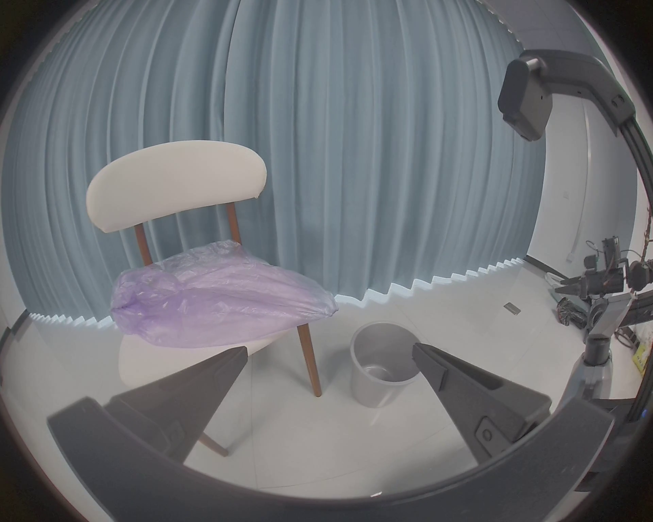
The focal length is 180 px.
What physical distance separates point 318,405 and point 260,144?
0.961 meters

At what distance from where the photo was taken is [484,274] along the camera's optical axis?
4.337ft

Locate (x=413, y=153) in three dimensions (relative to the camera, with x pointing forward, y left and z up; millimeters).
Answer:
(765, -450, 560)

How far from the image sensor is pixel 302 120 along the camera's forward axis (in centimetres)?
56.4

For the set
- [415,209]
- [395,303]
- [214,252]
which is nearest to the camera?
[214,252]

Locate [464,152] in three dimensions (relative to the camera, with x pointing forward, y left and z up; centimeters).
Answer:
(77.1, -82.1, 65.0)

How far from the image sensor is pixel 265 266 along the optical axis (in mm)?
396

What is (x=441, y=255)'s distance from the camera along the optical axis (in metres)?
1.077

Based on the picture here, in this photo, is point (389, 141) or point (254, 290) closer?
point (254, 290)

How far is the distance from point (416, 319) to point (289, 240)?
2.653 ft

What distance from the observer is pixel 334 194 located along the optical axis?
72.3 cm

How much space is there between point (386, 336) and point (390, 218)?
1.814ft

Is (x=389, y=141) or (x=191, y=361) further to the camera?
(x=389, y=141)

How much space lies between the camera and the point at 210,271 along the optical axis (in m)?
0.377

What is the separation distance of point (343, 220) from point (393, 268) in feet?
1.276

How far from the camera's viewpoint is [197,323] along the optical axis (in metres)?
0.218

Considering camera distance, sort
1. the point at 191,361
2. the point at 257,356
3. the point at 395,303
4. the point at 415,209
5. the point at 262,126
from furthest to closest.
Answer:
the point at 395,303
the point at 415,209
the point at 257,356
the point at 262,126
the point at 191,361

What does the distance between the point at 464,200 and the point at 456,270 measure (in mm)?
541

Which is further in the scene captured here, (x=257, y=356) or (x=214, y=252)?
(x=257, y=356)

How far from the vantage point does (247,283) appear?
1.130 ft

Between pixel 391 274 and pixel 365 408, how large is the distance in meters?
0.675

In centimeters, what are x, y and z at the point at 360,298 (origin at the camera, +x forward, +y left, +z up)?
(94.1, -18.5, -20.2)

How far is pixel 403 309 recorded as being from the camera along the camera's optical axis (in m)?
0.985
